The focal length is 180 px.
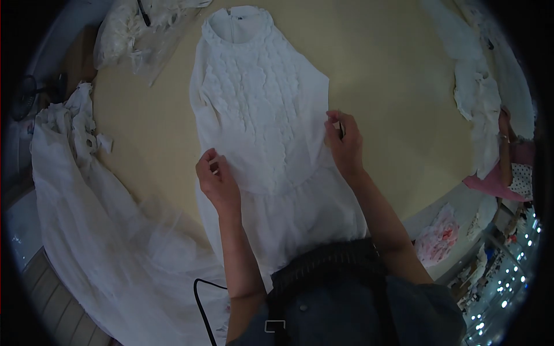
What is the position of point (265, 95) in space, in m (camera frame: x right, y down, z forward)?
(-0.022, -0.191, 0.369)

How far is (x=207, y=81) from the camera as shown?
0.334m

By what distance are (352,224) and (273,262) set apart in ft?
0.818

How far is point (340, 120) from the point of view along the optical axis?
0.328 meters

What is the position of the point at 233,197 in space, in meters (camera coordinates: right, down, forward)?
(-0.080, 0.033, 0.331)

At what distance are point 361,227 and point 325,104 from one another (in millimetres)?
357

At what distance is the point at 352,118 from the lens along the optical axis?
322 millimetres

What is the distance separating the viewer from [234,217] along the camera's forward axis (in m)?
0.330

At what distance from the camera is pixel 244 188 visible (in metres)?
0.419

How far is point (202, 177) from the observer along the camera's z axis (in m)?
0.330

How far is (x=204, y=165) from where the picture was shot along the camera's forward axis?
332 mm

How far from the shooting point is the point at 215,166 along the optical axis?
1.238ft

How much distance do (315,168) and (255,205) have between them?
171mm

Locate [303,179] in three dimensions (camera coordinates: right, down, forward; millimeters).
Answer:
(67, -1, 421)

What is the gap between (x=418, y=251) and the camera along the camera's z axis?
135.7 cm

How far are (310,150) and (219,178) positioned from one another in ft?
0.698

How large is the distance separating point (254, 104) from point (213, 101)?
94mm
